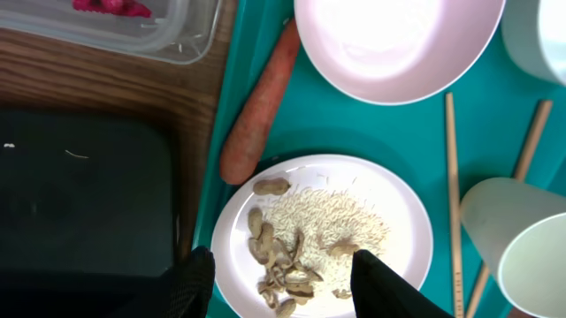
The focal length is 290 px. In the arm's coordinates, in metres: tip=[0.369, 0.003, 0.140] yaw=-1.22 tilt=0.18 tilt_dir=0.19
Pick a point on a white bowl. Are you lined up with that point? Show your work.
White bowl: at (533, 22)
Spot straight below the gripper: (277, 152)
Offset right in the picture ≈ 0.149 m
Offset up in the picture ≈ 0.092 m
Picture right, in the arm's axes = (cos(yaw), sin(yaw)) = (cos(-1.22), sin(-1.22)) = (0.344, -0.939)
Picture up, in the arm's axes = (-sin(yaw), cos(yaw)) = (0.939, 0.344)
Move = offset right × picture right + offset up × picture up = 0.149 × (0.344, -0.939) + 0.092 × (0.939, 0.344) = (0.138, -0.108) m
New position = tip + move = (0.369, 0.003) + (0.138, -0.108) = (0.507, -0.105) m
Distance to move = √(0.138² + (-0.108)²) = 0.175 m
Lined up (within 0.02 m)? 0.175 ≥ 0.02, so no
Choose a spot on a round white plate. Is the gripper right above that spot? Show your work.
Round white plate: at (332, 172)
Spot straight below the gripper: (277, 152)
Offset right in the picture ≈ 0.044 m
Offset up in the picture ≈ -0.014 m
Picture right, in the arm's axes = (cos(yaw), sin(yaw)) = (cos(-1.22), sin(-1.22)) = (0.344, -0.939)
Picture up, in the arm's axes = (-sin(yaw), cos(yaw)) = (0.939, 0.344)
Move = offset right × picture right + offset up × picture up = 0.044 × (0.344, -0.939) + (-0.014) × (0.939, 0.344) = (0.002, -0.046) m
New position = tip + move = (0.369, 0.003) + (0.002, -0.046) = (0.371, -0.043) m
Distance to move = √(0.002² + (-0.046)²) = 0.046 m
Lined up (within 0.02 m)? 0.046 ≥ 0.02, so no
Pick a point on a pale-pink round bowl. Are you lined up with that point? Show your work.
Pale-pink round bowl: at (392, 49)
Spot straight below the gripper: (277, 152)
Offset right in the picture ≈ 0.082 m
Offset up in the picture ≈ 0.080 m
Picture right, in the arm's axes = (cos(yaw), sin(yaw)) = (cos(-1.22), sin(-1.22)) = (0.344, -0.939)
Picture up, in the arm's axes = (-sin(yaw), cos(yaw)) = (0.939, 0.344)
Move = offset right × picture right + offset up × picture up = 0.082 × (0.344, -0.939) + 0.080 × (0.939, 0.344) = (0.103, -0.049) m
New position = tip + move = (0.369, 0.003) + (0.103, -0.049) = (0.472, -0.046) m
Distance to move = √(0.103² + (-0.049)²) = 0.114 m
Lined up (within 0.02 m)? 0.114 ≥ 0.02, so no
